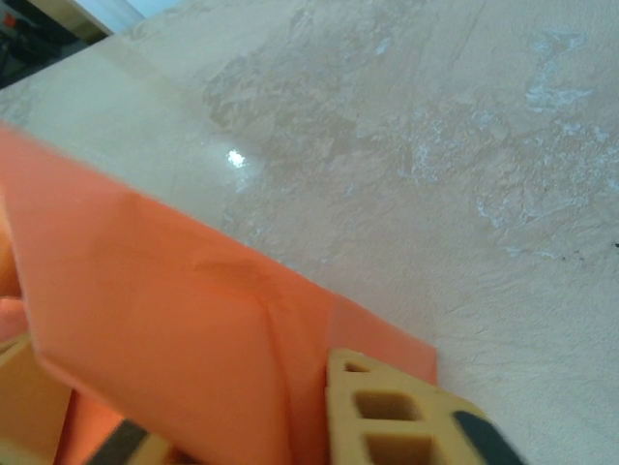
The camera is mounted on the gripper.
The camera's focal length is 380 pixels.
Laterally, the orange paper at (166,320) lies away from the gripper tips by 2.4 cm to the left.
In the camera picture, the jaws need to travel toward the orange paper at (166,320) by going up.
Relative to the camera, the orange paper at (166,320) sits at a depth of 6.2 cm.
